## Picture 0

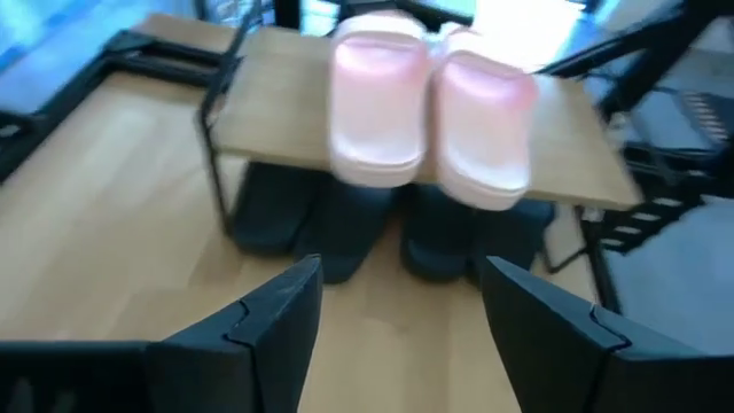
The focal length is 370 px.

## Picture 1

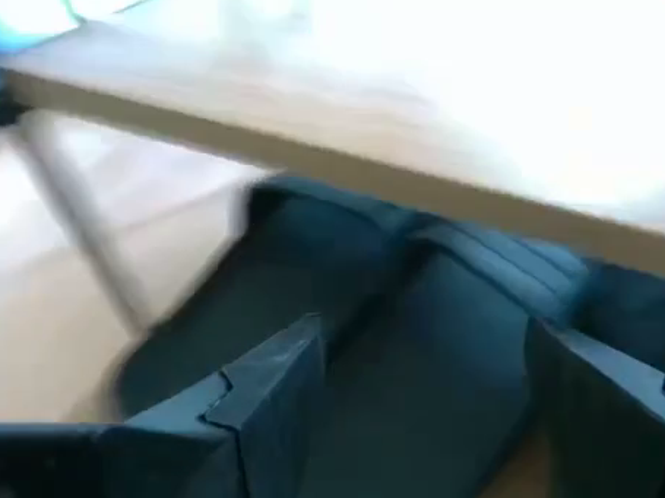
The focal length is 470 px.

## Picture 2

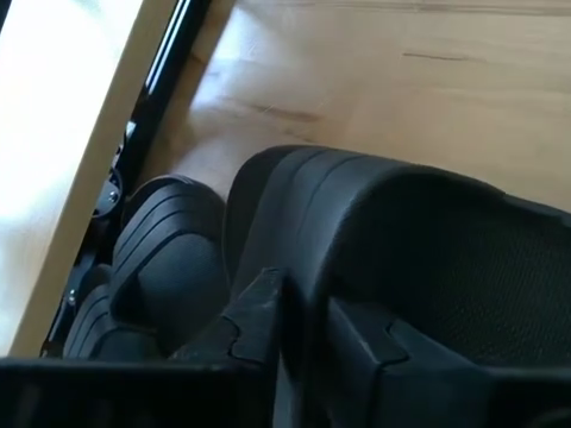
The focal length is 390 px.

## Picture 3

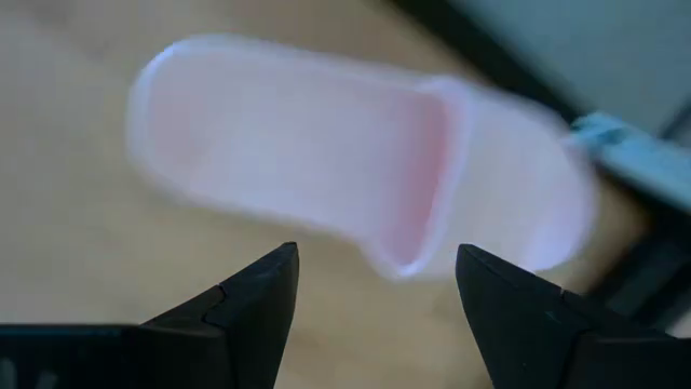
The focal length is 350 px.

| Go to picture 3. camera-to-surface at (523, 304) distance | 7.2 cm. |
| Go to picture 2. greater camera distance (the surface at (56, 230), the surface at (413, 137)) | The surface at (413, 137). |
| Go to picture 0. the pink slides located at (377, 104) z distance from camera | 33.4 cm. |
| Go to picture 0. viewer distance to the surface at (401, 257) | 43.8 cm. |
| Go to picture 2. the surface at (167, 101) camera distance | 35.7 cm. |
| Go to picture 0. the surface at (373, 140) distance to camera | 30.7 cm. |
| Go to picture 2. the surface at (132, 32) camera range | 13.4 cm. |
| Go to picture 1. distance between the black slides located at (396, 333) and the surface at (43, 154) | 31.7 cm. |
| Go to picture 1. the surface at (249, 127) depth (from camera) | 12.3 cm. |
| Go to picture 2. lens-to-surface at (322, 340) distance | 8.9 cm. |
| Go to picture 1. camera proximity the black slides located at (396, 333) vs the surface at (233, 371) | The surface at (233, 371). |
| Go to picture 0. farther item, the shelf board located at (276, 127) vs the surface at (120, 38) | The surface at (120, 38). |
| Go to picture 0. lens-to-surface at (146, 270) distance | 38.7 cm. |
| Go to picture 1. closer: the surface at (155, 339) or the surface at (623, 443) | The surface at (623, 443). |
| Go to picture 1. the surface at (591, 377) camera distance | 7.4 cm. |
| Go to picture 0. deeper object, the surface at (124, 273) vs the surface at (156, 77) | The surface at (156, 77). |
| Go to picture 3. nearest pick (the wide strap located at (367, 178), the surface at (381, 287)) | The wide strap located at (367, 178). |
